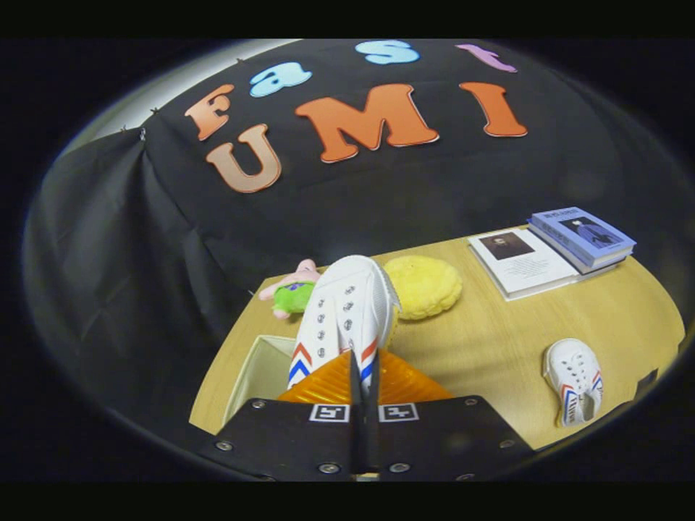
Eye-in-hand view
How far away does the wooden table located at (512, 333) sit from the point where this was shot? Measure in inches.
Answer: 8.9 inches
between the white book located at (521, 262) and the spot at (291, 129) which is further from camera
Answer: the spot at (291, 129)
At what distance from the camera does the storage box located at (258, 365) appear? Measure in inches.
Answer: 8.5 inches
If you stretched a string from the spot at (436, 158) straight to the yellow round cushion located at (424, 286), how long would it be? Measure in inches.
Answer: 13.9 inches
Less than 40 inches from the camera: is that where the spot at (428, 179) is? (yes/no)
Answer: yes
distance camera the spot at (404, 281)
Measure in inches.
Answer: 12.4 inches
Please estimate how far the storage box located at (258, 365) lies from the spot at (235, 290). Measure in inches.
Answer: 22.2 inches
